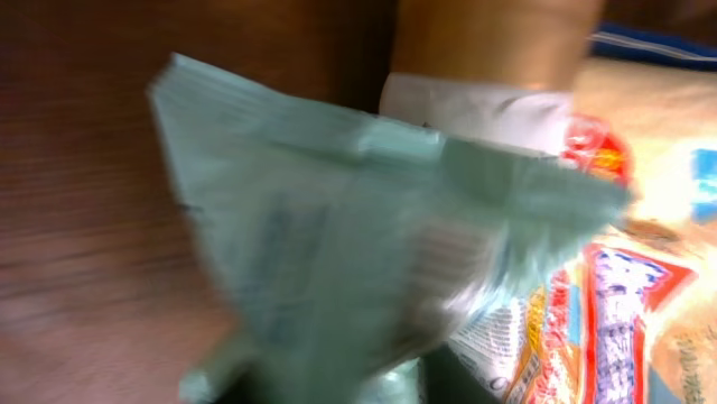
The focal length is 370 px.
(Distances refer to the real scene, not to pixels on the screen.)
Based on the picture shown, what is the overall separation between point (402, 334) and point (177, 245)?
0.091m

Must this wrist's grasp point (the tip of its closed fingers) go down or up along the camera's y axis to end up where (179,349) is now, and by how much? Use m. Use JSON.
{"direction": "down", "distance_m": 0.026}

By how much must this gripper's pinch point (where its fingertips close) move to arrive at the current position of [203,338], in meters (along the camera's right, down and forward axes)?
(-0.063, 0.021, 0.053)

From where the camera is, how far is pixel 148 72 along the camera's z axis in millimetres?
110

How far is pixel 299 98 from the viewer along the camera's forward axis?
120 millimetres

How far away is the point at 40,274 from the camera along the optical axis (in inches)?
4.96

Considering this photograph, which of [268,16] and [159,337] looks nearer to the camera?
[268,16]

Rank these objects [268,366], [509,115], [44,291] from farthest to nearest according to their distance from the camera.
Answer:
[44,291] → [509,115] → [268,366]

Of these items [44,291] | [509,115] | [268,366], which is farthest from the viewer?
[44,291]

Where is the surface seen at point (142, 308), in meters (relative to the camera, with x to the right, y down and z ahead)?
(-0.083, 0.040, 0.138)

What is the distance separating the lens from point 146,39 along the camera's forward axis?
0.106 meters

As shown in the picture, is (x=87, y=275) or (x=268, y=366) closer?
(x=268, y=366)

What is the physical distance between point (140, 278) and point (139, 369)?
44 mm

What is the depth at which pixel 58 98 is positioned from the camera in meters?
0.108

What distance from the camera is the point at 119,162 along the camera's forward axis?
4.62 inches

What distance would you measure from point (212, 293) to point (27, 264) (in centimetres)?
6.1

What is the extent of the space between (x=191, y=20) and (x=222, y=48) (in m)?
0.011

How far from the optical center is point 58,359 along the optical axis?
13.9cm

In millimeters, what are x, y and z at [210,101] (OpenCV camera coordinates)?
(-48, -32, 116)

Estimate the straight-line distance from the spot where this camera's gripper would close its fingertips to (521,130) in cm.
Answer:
7.5

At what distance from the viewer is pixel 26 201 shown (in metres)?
0.116

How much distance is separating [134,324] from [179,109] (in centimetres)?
8.6

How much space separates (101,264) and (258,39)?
0.315 ft

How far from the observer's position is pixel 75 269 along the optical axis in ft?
0.419

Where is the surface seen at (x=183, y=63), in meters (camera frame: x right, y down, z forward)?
(-0.054, -0.043, 0.110)

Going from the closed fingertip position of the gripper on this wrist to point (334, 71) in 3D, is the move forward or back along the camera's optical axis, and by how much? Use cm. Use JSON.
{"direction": "forward", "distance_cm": 2.5}
